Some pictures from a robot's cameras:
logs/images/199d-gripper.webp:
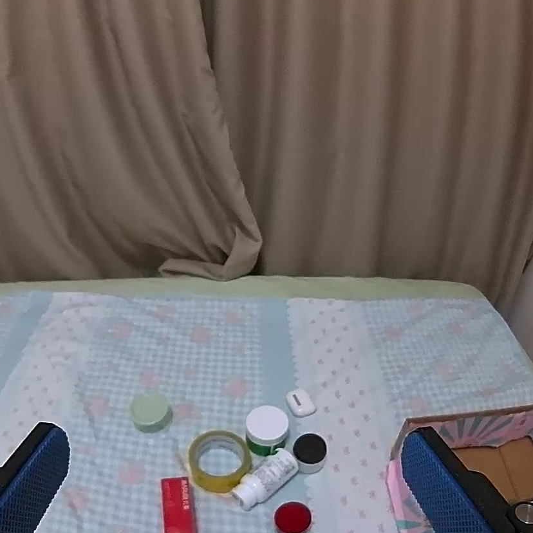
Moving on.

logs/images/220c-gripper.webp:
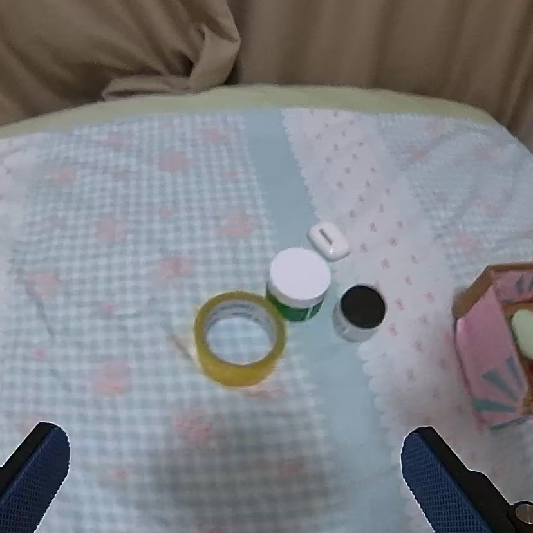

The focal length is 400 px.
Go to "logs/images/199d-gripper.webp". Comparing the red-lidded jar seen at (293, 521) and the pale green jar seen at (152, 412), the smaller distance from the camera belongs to the red-lidded jar.
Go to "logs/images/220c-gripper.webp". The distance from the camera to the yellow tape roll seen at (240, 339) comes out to 0.47m.
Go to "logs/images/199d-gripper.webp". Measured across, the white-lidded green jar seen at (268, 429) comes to 0.08m.
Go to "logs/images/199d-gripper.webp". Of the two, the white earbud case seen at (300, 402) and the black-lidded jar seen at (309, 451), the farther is the white earbud case.
